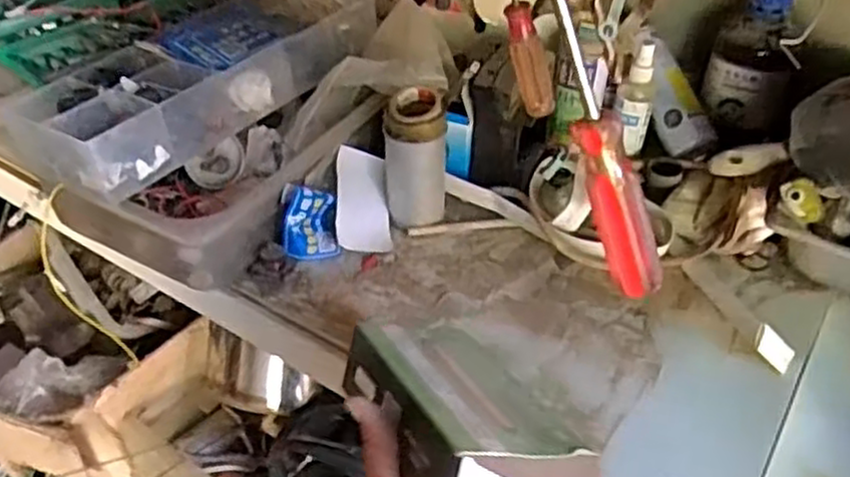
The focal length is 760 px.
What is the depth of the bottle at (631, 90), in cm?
76.2
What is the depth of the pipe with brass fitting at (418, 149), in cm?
70.5
